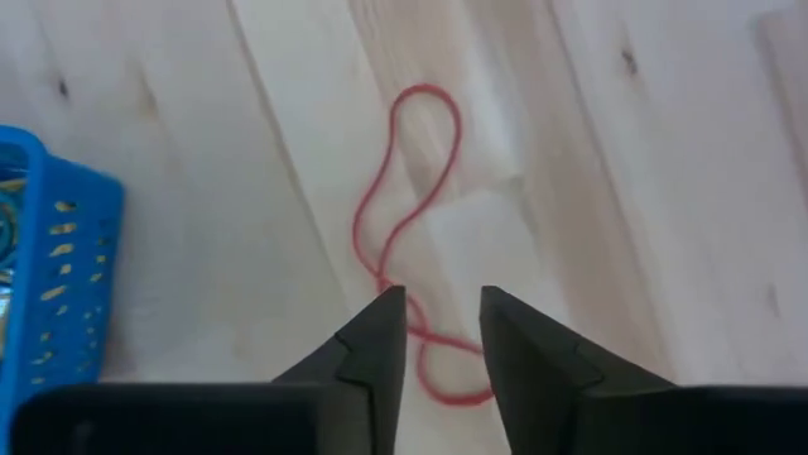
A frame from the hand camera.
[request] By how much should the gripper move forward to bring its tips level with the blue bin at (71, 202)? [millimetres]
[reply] 27 millimetres
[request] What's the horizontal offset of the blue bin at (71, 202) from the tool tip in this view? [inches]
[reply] 4.6 inches left
